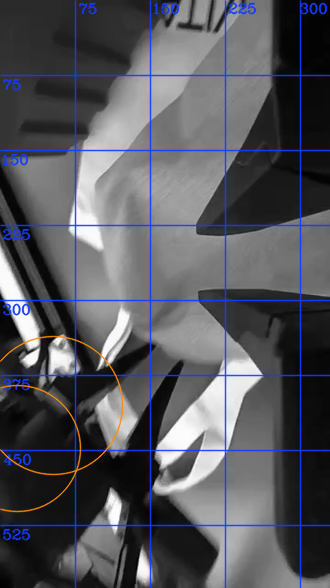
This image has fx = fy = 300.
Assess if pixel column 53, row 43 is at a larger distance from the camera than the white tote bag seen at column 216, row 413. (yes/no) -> no
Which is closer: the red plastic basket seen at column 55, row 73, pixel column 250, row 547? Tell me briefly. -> The nearer one is the red plastic basket seen at column 55, row 73.
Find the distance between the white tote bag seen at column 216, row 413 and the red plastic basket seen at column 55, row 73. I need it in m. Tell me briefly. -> ~0.282m
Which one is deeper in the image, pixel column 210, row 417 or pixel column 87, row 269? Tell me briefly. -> I'd go with pixel column 87, row 269.
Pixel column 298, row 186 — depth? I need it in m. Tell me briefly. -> I'd say 0.068m.
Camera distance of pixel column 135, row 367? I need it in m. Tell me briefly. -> About 0.263m from the camera.
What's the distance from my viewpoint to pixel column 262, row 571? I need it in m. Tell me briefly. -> Estimated at 0.294m.
